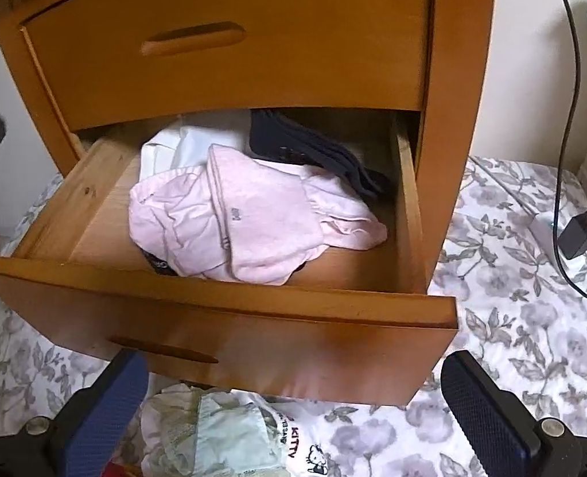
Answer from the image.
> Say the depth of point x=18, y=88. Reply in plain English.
Point x=18, y=88 sits 11.2 inches from the camera.
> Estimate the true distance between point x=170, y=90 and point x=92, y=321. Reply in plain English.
Going straight from point x=170, y=90 to point x=92, y=321 covers 8.4 inches.
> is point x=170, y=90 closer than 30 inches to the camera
yep
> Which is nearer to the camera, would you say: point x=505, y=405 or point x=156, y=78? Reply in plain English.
Measured from the camera, the closer of point x=505, y=405 and point x=156, y=78 is point x=505, y=405.
